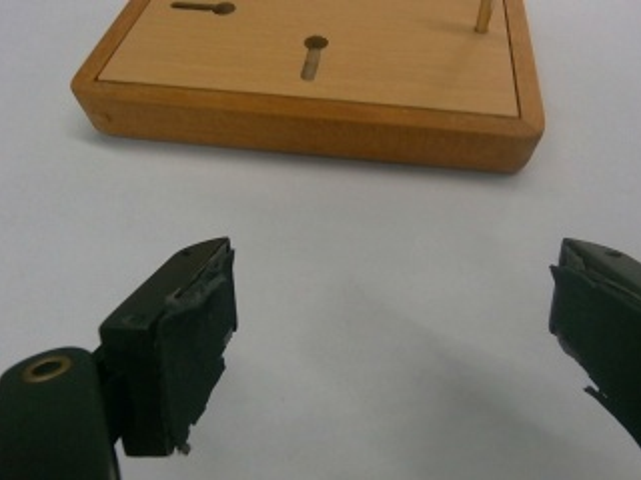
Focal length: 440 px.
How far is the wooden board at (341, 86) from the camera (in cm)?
16.5
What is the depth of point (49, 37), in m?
0.22
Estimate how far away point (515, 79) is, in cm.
16.7
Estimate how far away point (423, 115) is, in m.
0.15
